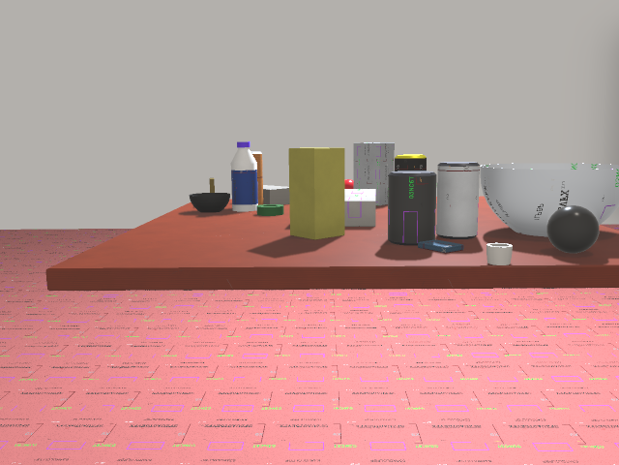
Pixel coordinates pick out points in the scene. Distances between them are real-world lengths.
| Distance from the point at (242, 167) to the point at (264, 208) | 13.1 centimeters |
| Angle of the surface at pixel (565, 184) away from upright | 6 deg |
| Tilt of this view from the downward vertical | 81 deg |
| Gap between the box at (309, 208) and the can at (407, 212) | 8.6 centimeters |
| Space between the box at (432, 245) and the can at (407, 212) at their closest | 0.6 centimeters |
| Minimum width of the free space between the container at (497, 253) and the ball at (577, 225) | 8.6 centimeters |
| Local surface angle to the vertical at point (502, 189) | 12 deg |
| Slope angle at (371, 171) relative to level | 90 deg |
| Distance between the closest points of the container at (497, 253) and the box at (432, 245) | 7.0 centimeters |
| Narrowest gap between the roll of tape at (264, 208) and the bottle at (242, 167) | 4.7 centimeters |
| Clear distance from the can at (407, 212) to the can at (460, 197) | 2.5 centimeters |
